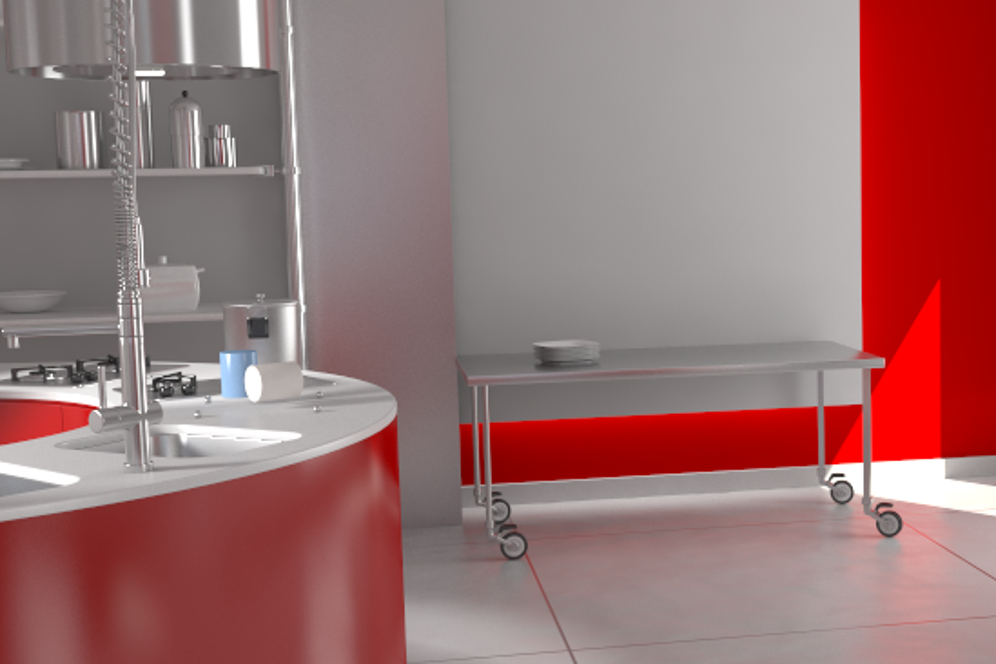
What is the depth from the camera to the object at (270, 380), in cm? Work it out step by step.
Opposite edges: (244, 384), (303, 380)
True size across the line of sight ~ 13.0 cm
Size in the image = sqrt((303 - 244)**2 + (384 - 380)**2) = 59 px
Focal length ~ 1610 px
Depth = focal length * true size / size in the image = 1610 * 13.0 / 59 = 354.7 cm
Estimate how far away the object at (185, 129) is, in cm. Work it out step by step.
Opposite edges: (186, 90), (191, 169)
True size across the line of sight ~ 28.2 cm
Size in the image = sqrt((191 - 186)**2 + (169 - 90)**2) = 79 px
Depth = focal length * true size / size in the image = 1610 * 28.2 / 79 = 574.7 cm
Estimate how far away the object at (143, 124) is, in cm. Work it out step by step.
Opposite edges: (141, 78), (146, 168)
True size across the line of sight ~ 31.9 cm
Size in the image = sqrt((146 - 141)**2 + (168 - 78)**2) = 90 px
Depth = focal length * true size / size in the image = 1610 * 31.9 / 90 = 570.7 cm
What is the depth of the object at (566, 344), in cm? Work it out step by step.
Opposite edges: (532, 345), (600, 345)
True size across the line of sight ~ 25.6 cm
Size in the image = 600 - 532 = 68 px
Depth = focal length * true size / size in the image = 1610 * 25.6 / 68 = 606.1 cm
